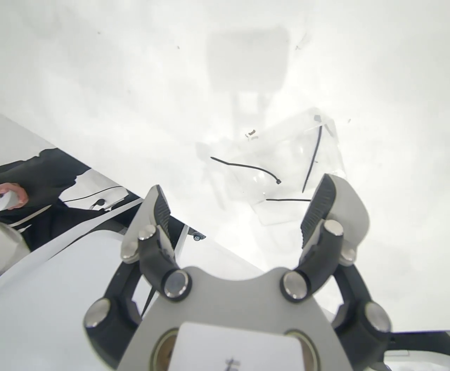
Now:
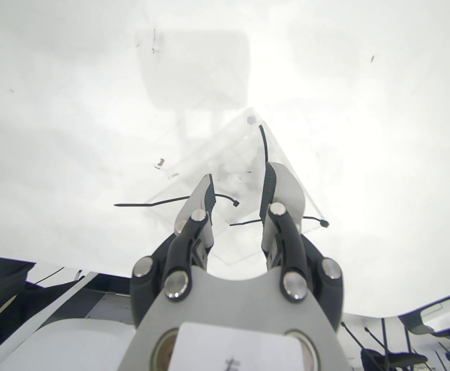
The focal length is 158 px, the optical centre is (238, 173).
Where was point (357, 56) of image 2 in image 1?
[448, 99]
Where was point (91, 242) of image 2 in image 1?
[162, 175]
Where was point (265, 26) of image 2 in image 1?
[389, 54]
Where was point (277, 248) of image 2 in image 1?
on the gripper
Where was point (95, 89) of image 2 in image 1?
[237, 63]
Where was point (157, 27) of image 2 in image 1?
[309, 32]
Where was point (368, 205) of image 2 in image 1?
[397, 221]
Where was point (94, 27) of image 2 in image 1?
[263, 18]
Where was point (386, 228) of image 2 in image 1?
[401, 246]
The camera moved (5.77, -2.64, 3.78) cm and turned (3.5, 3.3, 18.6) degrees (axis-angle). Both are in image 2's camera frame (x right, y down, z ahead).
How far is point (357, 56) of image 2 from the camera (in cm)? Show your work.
In image 1: (448, 99)
Lens distortion: small
Without the rotation = (448, 99) rotated by (-3.5, -3.3, -18.6) degrees = (389, 60)
Disparity in x = 389 - 357 = 32 px
Pixels from centre = 389 - 238 = 151 px
Depth = (focal length · move right - pixels from centre · move ahead) / disparity = (158 · 5.77 - 151 · 3.78) / 32 = (911.66 - 570.78) / 32 = 340.88 / 32 = 10.7 cm
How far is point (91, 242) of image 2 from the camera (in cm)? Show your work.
In image 1: (162, 175)
Lens distortion: small
Without the rotation = (162, 175) rotated by (-3.5, -3.3, -18.6) degrees = (156, 211)
Disparity in x = 156 - 91 = 65 px
Pixels from centre = 156 - 238 = -82 px
Depth = (focal length · move right - pixels from centre · move ahead) / disparity = (158 · 5.77 - (-82) · 3.78) / 65 = (911.66 - (-309.96)) / 65 = 1221.62 / 65 = 18.8 cm
